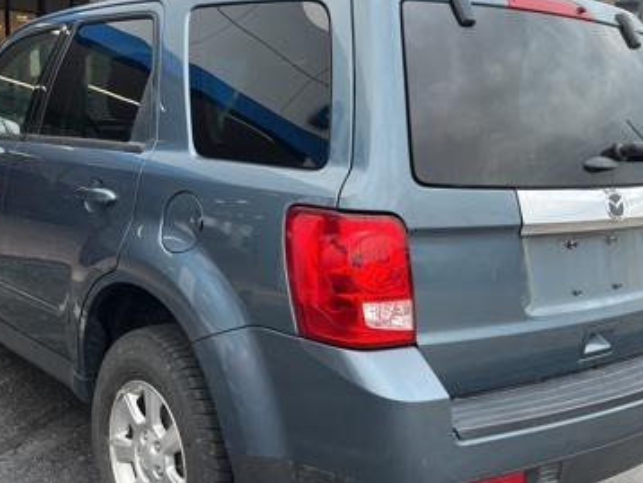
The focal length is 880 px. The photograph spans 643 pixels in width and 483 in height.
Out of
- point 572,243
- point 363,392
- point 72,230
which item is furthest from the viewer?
point 72,230

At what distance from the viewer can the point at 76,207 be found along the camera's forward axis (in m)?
3.15

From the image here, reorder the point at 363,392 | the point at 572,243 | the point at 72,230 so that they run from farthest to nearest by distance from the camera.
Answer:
the point at 72,230
the point at 572,243
the point at 363,392

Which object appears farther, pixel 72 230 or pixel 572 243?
pixel 72 230

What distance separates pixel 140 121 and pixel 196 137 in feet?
1.10

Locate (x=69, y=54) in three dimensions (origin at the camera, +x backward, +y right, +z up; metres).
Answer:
(-3.52, -1.02, 0.75)

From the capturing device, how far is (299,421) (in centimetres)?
231

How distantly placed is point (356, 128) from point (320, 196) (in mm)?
203

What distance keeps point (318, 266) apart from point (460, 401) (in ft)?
1.78

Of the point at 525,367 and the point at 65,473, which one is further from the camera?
the point at 65,473

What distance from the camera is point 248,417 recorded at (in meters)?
2.38

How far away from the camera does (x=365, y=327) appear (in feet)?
7.29

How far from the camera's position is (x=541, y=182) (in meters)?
2.50

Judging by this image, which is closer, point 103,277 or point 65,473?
point 103,277

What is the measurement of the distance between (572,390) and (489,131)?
0.79 meters

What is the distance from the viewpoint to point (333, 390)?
2226 millimetres

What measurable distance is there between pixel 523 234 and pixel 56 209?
5.83ft

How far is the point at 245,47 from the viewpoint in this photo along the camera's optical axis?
2.68 metres

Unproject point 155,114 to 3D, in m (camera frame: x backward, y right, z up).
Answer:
(-2.91, -0.55, 0.42)

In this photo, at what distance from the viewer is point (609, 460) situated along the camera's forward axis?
258 centimetres

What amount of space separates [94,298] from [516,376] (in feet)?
4.75

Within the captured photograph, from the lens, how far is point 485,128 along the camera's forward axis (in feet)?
8.05

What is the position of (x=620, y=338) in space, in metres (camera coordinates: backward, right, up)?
(-2.78, 0.93, -0.30)
